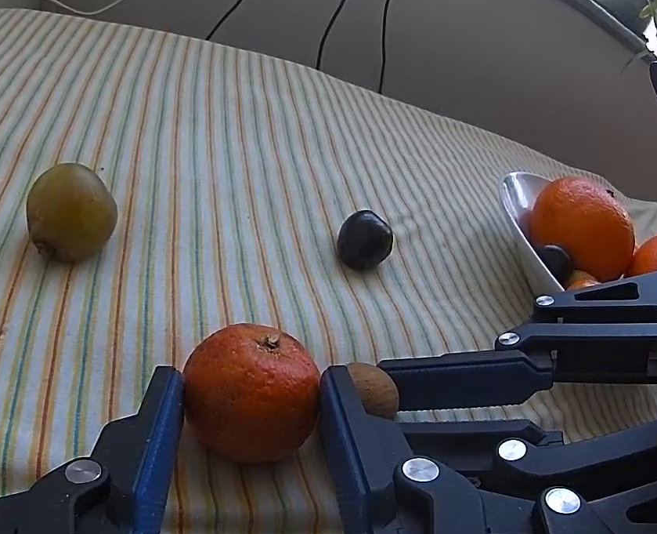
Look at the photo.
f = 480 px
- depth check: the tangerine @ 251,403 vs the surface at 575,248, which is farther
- the surface at 575,248
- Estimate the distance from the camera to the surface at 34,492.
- 6.3 cm
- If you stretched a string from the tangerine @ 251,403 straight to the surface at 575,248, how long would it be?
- 21.9 cm
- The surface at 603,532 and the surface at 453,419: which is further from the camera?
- the surface at 453,419
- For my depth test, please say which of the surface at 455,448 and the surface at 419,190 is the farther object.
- the surface at 419,190
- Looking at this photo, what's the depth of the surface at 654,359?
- 12.4 cm
